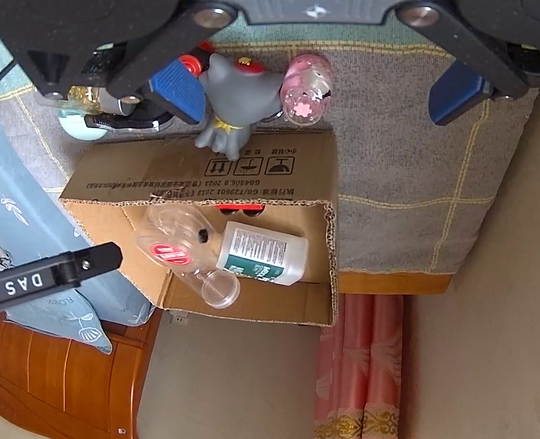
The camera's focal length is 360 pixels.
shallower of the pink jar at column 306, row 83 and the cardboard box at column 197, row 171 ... the pink jar
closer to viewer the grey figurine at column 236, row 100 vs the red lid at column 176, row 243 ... the grey figurine
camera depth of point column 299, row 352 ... 133.5 cm
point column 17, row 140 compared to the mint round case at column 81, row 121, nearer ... the mint round case at column 81, row 121
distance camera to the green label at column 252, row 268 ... 33.2 cm
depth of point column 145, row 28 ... 6.1 cm
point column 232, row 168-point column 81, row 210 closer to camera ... point column 232, row 168
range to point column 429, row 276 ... 42.2 cm
